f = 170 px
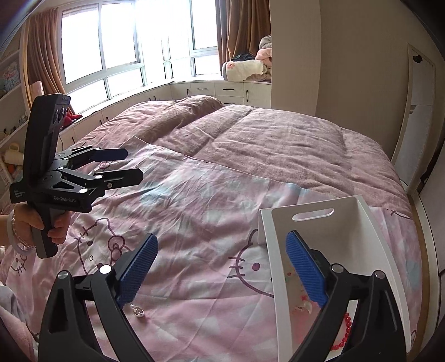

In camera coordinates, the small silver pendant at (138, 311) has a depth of 8.4 inches.
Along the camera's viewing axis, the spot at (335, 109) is 41.4 inches out.
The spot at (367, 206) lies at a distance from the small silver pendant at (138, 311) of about 16.8 inches.
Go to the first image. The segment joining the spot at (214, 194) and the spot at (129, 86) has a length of 103.9 inches.
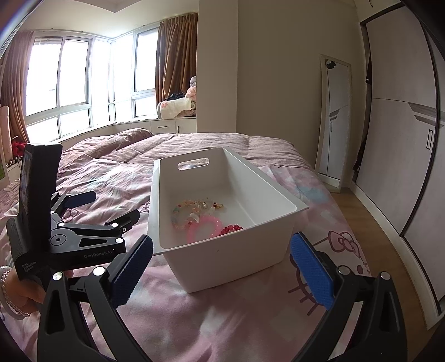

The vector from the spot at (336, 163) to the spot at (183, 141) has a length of 63.0 inches.
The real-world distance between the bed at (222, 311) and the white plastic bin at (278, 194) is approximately 6.6 inches.
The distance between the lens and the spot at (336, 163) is 61.1 inches.
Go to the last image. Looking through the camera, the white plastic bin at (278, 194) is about 8.8 inches away.
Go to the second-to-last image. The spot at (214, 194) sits 15.3 inches from the camera.
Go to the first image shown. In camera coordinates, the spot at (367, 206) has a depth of 7.9 inches.
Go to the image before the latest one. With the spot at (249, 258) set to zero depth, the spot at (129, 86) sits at 68.0 inches.
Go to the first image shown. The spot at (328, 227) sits 10.5 inches from the camera.
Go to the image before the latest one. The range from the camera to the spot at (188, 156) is 19.9 inches.
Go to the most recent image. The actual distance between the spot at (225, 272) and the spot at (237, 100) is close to 61.8 inches.
